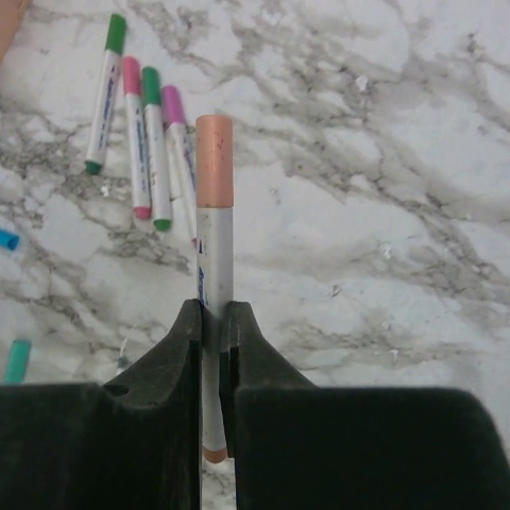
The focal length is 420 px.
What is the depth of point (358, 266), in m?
0.292
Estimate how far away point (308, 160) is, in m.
0.301
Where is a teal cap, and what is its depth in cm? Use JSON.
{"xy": [149, 73], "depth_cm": 31.1}
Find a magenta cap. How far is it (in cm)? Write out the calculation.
Location: (173, 112)
Endpoints: (167, 86), (175, 122)
Span in pixels = √((175 − 167)² + (122 − 86)²) = 37 px
Actual span ≈ 2.8 cm
Depth = focal length × actual span ÷ span in pixels = 420 × 2.8 ÷ 37 = 31.8 cm
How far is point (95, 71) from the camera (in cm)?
32.5
